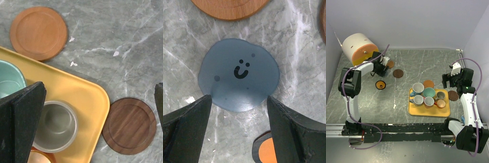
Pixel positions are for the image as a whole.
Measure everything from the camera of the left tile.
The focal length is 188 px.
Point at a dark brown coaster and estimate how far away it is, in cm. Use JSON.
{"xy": [129, 125], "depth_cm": 30.3}
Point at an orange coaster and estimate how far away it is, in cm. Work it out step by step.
Position in the image: (38, 33)
Edges: (12, 21), (65, 43)
Apparent size = sqrt((65 - 12)**2 + (43 - 21)**2) = 57 px
True size ~ 9.1 cm
Distance from the camera = focal length * true size / apparent size = 188 * 9.1 / 57 = 30.0 cm
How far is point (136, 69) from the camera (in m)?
0.317
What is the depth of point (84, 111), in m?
0.298
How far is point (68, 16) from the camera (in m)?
0.313
